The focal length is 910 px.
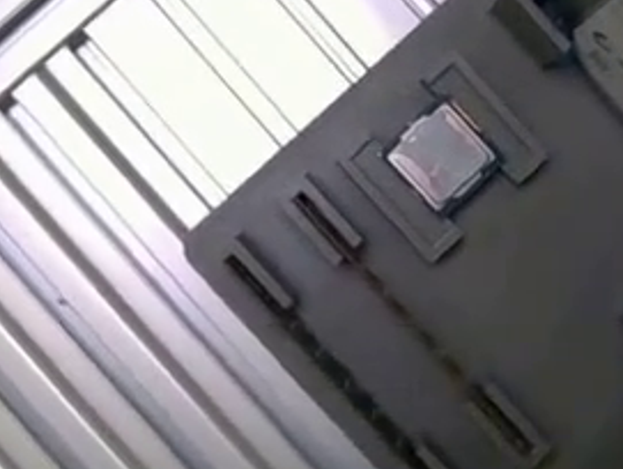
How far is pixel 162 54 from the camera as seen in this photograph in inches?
14.84

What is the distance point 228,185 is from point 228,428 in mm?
101

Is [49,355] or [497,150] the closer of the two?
[497,150]

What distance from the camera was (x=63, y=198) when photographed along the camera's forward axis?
1.247 feet

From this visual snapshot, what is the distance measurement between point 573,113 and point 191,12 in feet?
0.531

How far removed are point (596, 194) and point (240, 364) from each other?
0.532 feet

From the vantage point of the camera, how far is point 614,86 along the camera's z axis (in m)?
0.340

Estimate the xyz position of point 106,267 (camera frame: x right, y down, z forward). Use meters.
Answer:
(-0.084, 0.014, 0.380)

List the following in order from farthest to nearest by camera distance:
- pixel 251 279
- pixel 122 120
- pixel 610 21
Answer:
pixel 122 120 > pixel 251 279 > pixel 610 21

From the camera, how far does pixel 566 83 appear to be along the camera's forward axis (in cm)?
36.3

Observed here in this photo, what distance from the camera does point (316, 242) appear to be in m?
0.346

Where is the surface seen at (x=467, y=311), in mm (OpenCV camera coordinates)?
(64, 31, 367)

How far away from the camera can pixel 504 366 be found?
0.367 m

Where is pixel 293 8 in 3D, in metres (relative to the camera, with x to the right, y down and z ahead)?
(-0.007, -0.094, 0.375)

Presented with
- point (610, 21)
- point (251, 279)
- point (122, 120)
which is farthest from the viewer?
point (122, 120)

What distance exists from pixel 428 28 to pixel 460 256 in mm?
93

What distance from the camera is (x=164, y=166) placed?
37.8cm

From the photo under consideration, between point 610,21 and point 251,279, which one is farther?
point 251,279

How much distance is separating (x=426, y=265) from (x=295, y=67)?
97 mm

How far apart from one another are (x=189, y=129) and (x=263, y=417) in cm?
12.3

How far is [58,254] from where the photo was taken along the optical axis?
1.250 ft

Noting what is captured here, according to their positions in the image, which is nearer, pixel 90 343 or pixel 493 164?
pixel 493 164

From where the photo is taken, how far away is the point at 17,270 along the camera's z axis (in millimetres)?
382
